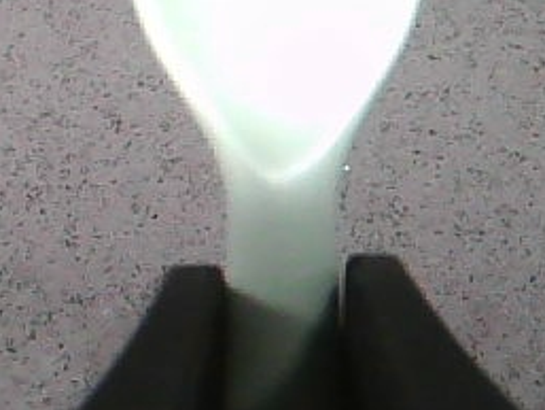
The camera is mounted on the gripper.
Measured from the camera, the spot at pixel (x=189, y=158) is 0.424 m away.
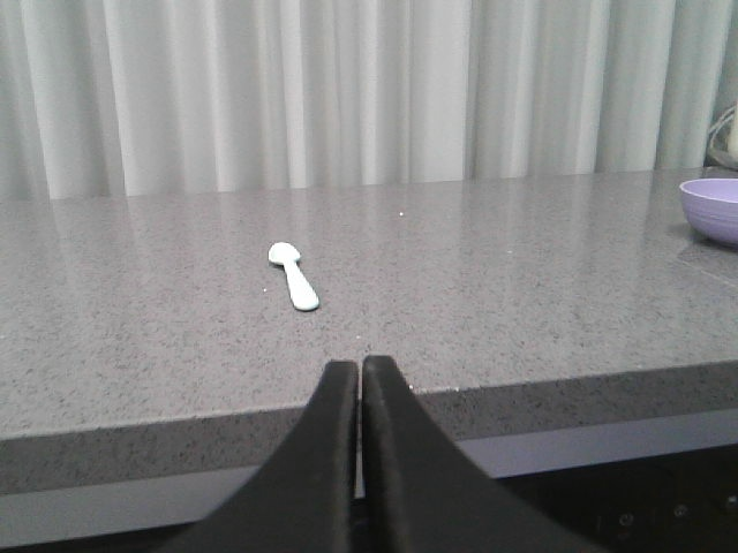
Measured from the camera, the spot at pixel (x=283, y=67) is 0.915 m away.
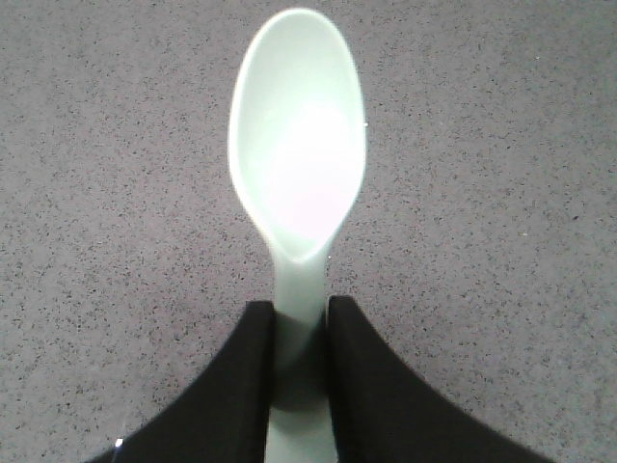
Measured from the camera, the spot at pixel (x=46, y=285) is 0.402 m away.
